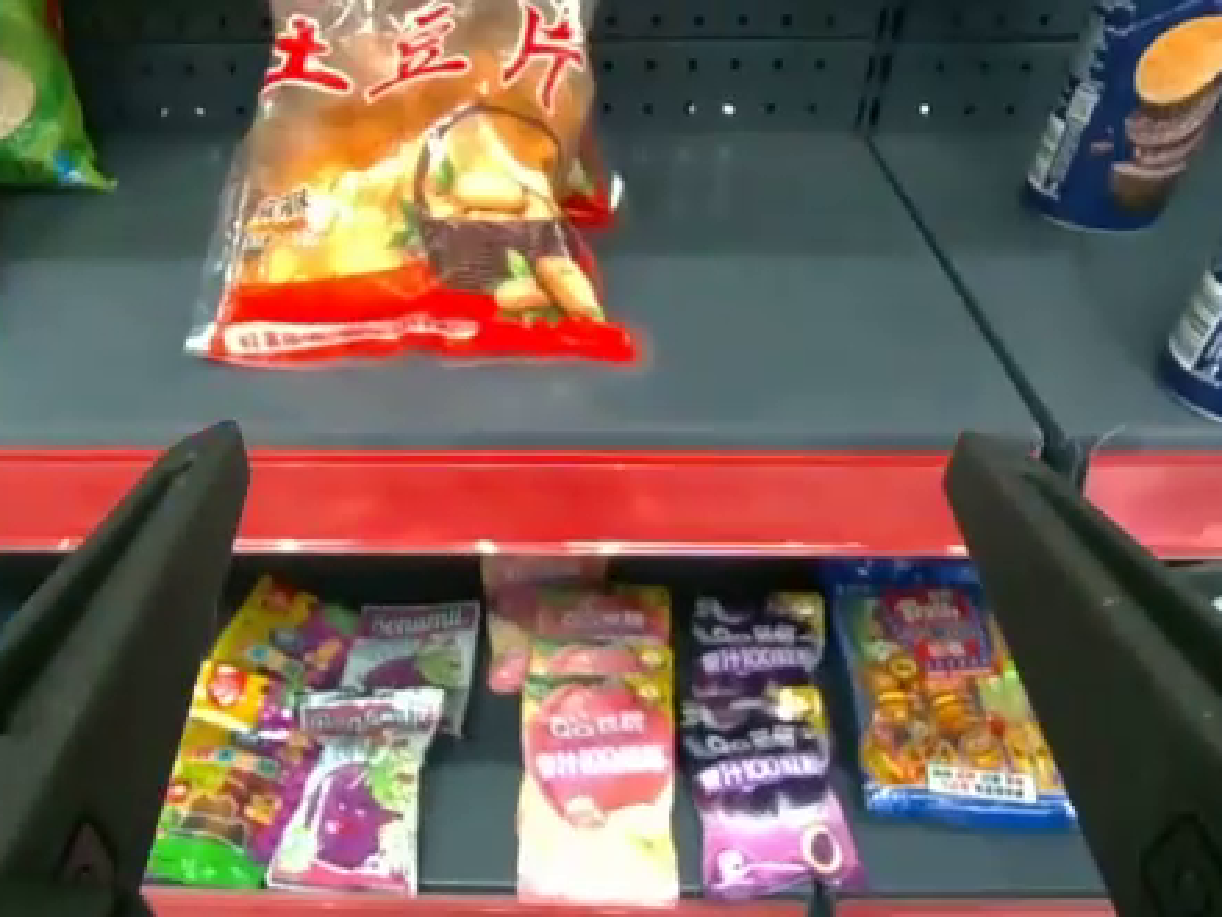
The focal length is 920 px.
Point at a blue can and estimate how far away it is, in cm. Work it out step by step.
Location: (1176, 29)
Endpoints: (1076, 57), (1210, 125)
Size in the image = √((1210 − 1076)² + (125 − 57)²) = 150 px
True size ≈ 6.6 cm
Distance = focal length × true size / size in the image = 920 × 6.6 / 150 = 40.5 cm
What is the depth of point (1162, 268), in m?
0.422
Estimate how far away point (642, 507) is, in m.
0.339
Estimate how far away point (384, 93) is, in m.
0.366
